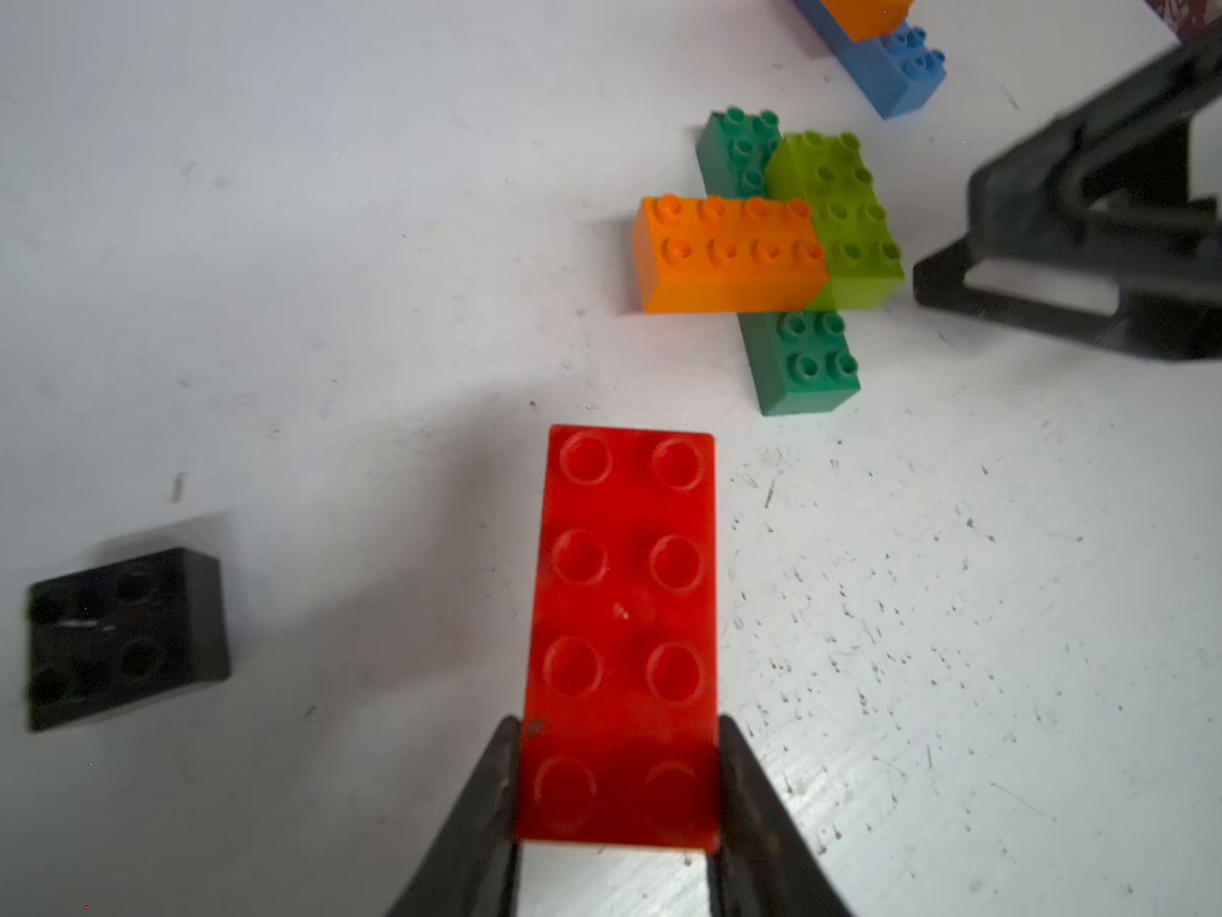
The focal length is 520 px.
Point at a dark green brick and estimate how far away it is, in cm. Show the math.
Location: (803, 364)
Endpoints: (750, 365), (853, 358)
Size in pixels = sqrt((853 - 750)^2 + (365 - 358)^2) = 103 px
True size: about 3.8 cm
Depth = focal length * true size / size in pixels = 520 * 3.8 / 103 = 19.2 cm
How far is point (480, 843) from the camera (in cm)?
6.6
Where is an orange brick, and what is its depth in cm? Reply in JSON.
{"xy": [726, 256], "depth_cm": 16.9}
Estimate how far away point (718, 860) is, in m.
0.084
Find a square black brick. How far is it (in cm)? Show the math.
Location: (125, 622)
Endpoints: (104, 566), (137, 700)
Size in pixels = sqrt((137 - 104)^2 + (700 - 566)^2) = 138 px
True size: about 3.1 cm
Depth = focal length * true size / size in pixels = 520 * 3.1 / 138 = 11.7 cm
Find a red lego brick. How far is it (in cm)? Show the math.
Location: (619, 740)
Endpoints: (532, 632), (715, 643)
Size in pixels = sqrt((715 - 532)^2 + (643 - 632)^2) = 183 px
True size: about 3.0 cm
Depth = focal length * true size / size in pixels = 520 * 3.0 / 183 = 8.5 cm
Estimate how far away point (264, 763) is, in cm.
13.4
